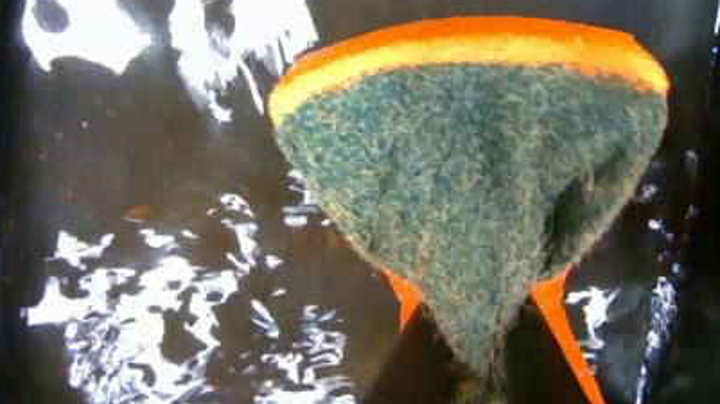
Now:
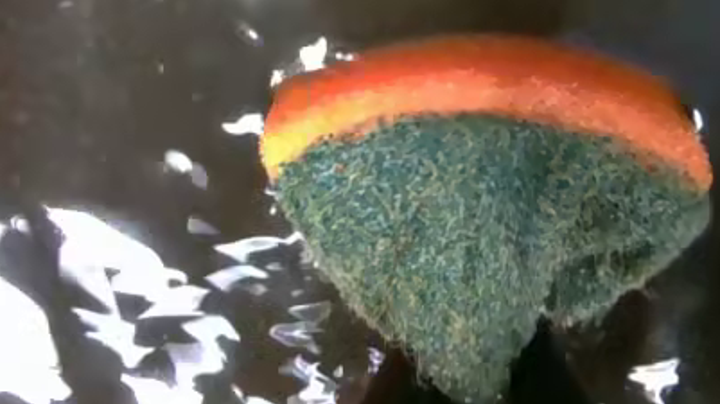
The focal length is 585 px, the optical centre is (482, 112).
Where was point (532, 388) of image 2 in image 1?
on the gripper
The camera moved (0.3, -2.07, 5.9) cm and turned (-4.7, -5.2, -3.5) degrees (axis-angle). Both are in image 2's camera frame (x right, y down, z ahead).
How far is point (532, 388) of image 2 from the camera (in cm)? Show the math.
Match in image 1: it moves with the camera, so can't triangulate
Depth by eye: about 6.3 cm
